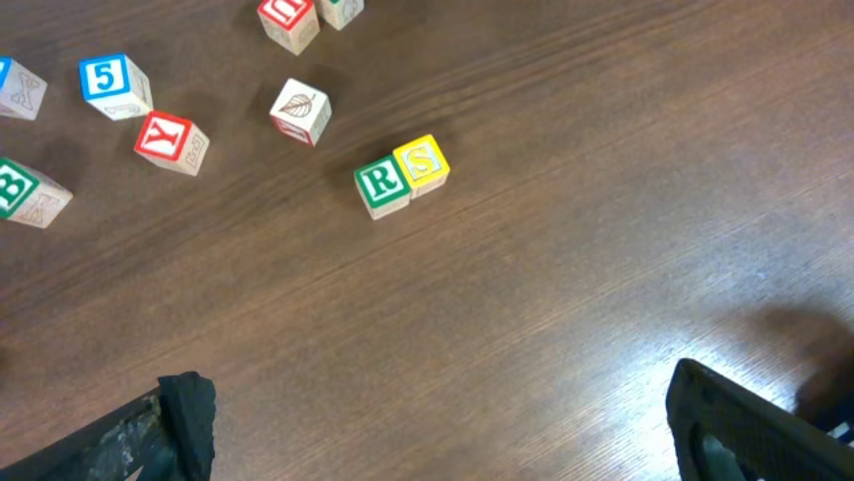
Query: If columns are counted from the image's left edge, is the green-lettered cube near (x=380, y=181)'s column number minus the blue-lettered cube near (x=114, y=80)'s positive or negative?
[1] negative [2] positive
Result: 2
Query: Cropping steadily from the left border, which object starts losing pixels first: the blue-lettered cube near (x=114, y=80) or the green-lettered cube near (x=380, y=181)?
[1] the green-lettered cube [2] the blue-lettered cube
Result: 2
